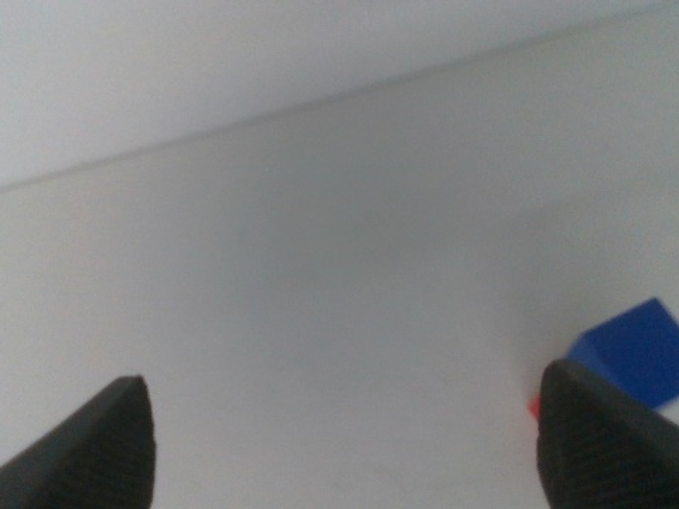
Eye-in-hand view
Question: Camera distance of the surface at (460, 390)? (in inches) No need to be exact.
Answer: 19

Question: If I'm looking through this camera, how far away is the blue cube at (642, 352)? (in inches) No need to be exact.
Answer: 13

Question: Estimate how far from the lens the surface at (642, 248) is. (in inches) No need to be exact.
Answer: 21

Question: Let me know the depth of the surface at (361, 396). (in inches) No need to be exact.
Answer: 19

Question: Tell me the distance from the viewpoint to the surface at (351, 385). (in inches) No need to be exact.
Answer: 20

